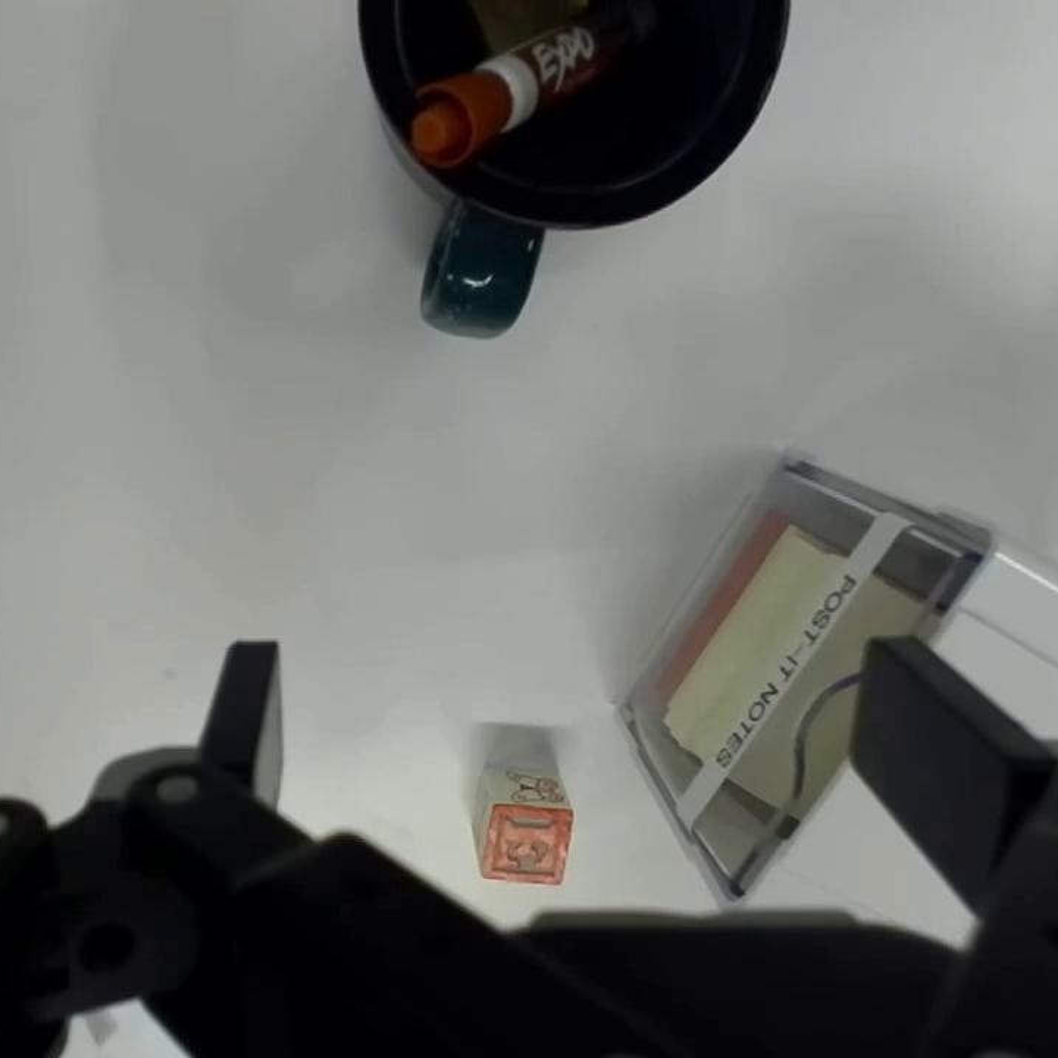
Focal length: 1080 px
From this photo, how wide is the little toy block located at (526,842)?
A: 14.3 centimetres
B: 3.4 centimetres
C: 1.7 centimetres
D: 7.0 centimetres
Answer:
B: 3.4 centimetres
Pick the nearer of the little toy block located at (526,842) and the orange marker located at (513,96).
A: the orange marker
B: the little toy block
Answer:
A: the orange marker
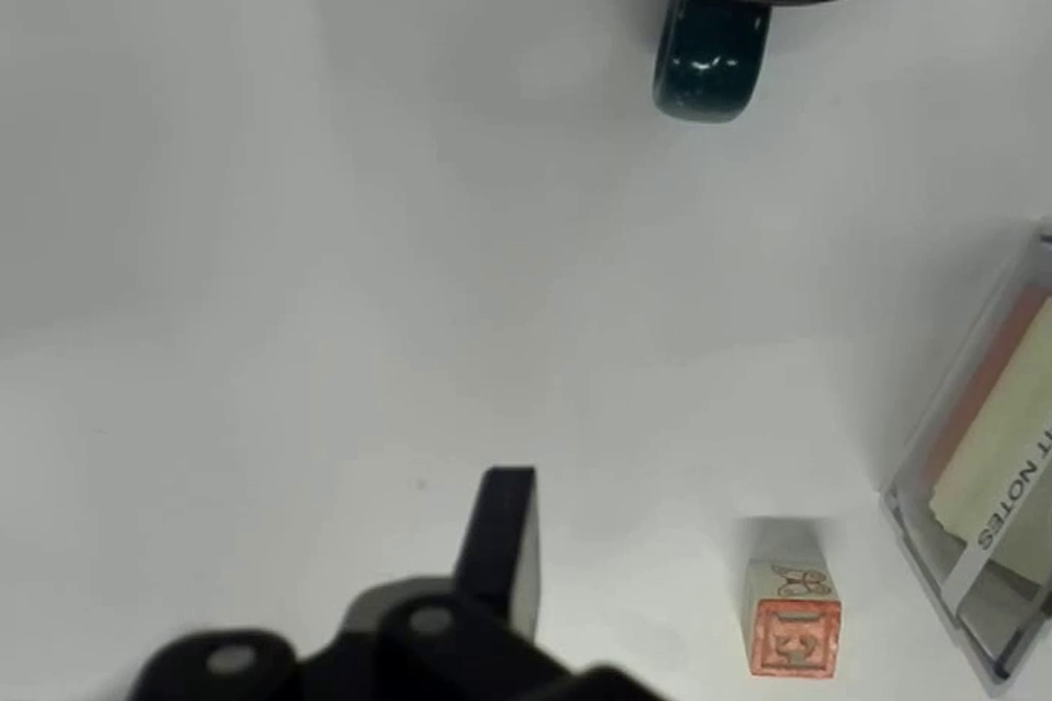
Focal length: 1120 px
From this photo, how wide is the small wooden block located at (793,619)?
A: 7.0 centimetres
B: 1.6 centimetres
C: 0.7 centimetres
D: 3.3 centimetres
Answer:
D: 3.3 centimetres
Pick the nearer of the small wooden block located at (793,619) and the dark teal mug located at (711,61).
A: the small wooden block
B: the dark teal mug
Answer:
B: the dark teal mug
